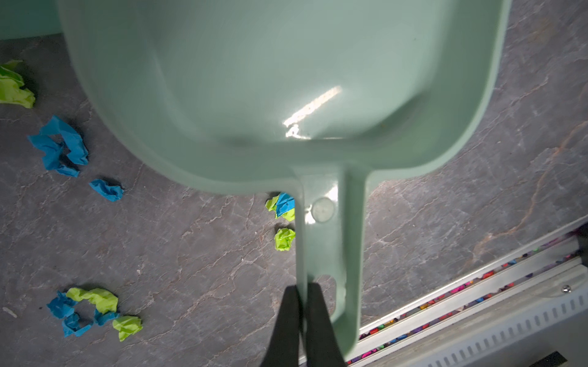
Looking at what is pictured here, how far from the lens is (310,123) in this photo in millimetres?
93

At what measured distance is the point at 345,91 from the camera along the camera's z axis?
0.09 metres

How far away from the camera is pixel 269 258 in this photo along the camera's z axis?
222 millimetres

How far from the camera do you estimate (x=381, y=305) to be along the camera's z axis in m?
0.25

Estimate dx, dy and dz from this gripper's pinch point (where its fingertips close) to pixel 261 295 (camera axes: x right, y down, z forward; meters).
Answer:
(-0.040, 0.071, 0.142)

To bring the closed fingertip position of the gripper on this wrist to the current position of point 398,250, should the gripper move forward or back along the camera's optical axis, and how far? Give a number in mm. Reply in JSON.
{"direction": "forward", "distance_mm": 131}

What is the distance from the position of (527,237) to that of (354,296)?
0.874 ft

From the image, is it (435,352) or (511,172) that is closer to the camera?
(511,172)

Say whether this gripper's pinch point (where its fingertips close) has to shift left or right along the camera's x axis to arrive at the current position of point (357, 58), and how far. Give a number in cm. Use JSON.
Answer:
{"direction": "right", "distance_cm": 2.6}

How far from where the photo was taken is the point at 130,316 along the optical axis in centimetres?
23.6

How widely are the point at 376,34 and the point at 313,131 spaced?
0.148 feet

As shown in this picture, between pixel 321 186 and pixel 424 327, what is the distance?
0.30 meters

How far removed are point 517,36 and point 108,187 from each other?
373 millimetres

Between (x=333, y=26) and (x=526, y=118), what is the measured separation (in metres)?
0.23

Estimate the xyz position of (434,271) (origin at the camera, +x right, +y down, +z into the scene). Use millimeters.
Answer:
(156, 97, 235)

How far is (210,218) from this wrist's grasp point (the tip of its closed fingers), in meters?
0.14

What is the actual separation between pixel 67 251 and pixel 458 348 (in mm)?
473

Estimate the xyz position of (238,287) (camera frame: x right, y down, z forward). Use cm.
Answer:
(-6.6, 11.2, 23.2)

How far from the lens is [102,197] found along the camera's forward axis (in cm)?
19.8

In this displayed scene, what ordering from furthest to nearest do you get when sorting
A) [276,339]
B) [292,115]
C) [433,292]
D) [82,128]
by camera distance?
[433,292] → [82,128] → [292,115] → [276,339]

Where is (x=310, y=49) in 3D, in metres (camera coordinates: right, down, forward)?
(0.005, -0.050, 0.084)

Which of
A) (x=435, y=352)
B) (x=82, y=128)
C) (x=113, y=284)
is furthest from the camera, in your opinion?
(x=435, y=352)

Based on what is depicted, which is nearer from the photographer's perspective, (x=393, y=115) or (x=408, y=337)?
(x=393, y=115)

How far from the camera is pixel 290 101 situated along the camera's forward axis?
8.9 cm

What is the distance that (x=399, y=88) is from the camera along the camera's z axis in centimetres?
9.6

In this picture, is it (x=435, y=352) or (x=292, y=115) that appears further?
(x=435, y=352)

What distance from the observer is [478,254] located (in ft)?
0.76
